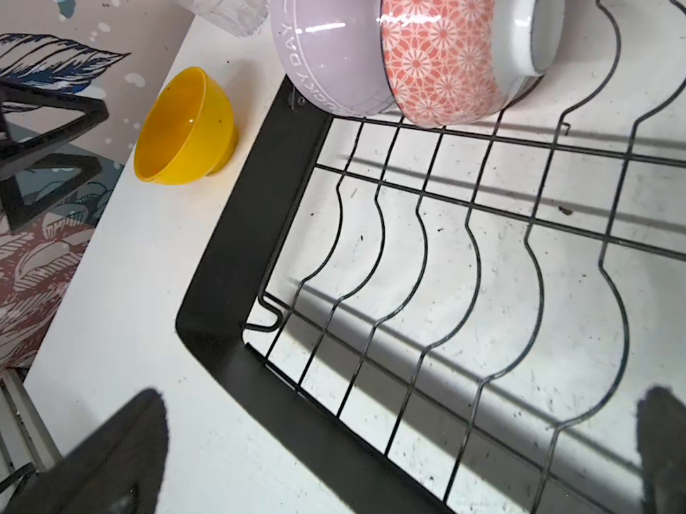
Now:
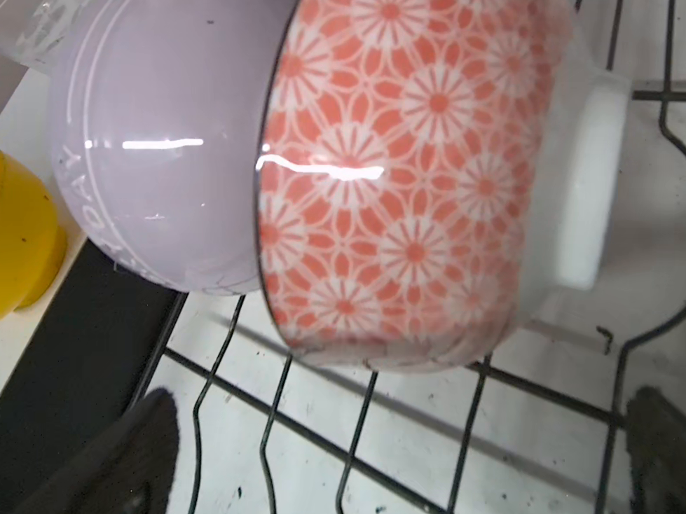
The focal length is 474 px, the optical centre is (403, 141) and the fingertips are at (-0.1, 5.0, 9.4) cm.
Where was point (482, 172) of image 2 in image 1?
out of view
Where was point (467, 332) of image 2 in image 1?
[468, 77]
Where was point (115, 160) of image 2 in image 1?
[311, 29]
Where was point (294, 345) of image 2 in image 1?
[397, 91]
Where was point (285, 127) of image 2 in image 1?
out of view
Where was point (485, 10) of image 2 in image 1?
out of view
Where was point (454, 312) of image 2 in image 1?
[462, 64]
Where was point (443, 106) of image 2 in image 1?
out of view
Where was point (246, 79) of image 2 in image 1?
out of view
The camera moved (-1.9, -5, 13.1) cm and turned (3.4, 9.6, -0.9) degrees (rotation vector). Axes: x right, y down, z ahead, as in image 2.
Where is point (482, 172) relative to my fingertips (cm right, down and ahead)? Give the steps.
In image 1: out of view, so can't triangulate
Depth by eye ≈ 8.0 cm
Right of the camera = (x - centre x) · depth / focal length = (482 - 403) · 8.0 / 474 = 1.3 cm
Down from the camera = (y - centre y) · depth / focal length = (172 - 141) · 8.0 / 474 = 0.5 cm
From the fingertips = (right, down, depth) - fingertips = (1.3, 0.5, 8.0) - (-0.1, 5.0, 9.4) = (1.4, -4.5, -1.4) cm
Between the fingers? no
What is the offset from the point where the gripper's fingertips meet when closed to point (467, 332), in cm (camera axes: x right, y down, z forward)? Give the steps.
In image 1: (468, 77)
Lens distortion: small, but non-square pixels can throw off triangulation
Depth by eye ≈ 9.0 cm
Right of the camera ≈ 1.2 cm
Down from the camera ≈ 3.4 cm
From the fingertips = (right, down, depth) - fingertips = (1.2, 3.4, 9.0) - (-0.1, 5.0, 9.4) = (1.3, -1.6, -0.4) cm
Between the fingers? maybe
